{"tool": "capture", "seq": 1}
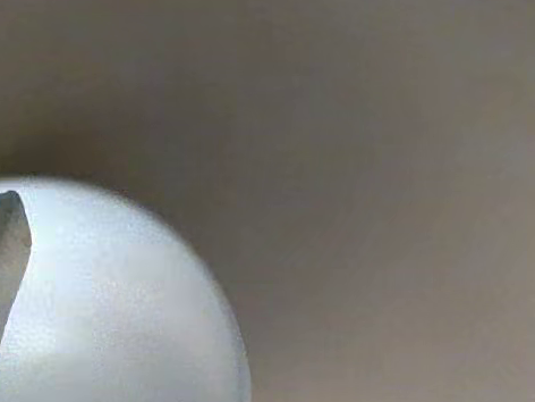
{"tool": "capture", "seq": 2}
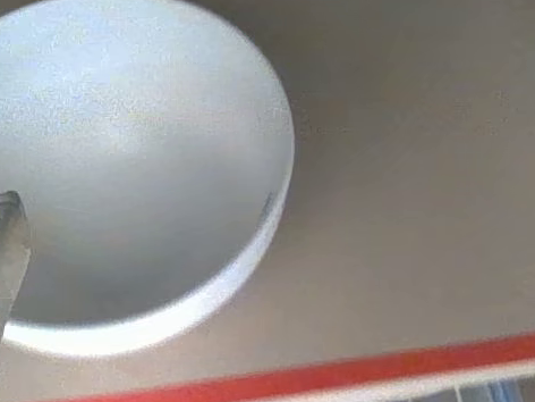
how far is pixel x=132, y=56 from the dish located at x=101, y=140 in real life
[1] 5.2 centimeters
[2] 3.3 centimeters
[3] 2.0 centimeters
2

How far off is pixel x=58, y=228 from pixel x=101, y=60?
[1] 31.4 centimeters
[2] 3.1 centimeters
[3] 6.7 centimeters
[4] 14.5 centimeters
3

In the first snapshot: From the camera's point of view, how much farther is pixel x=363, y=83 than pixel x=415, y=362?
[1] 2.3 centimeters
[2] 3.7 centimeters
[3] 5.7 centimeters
3

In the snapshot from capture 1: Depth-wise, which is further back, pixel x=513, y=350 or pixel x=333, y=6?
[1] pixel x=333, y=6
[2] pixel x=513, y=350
1

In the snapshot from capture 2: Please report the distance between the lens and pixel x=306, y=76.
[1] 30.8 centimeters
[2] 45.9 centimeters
1

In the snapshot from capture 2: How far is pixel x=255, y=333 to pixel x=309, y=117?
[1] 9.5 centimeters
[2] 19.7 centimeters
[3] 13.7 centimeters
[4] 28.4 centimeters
1

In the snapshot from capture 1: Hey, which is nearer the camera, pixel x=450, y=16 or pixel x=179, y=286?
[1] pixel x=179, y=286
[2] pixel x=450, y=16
1

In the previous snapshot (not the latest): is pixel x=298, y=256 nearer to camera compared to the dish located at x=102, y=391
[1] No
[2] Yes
1

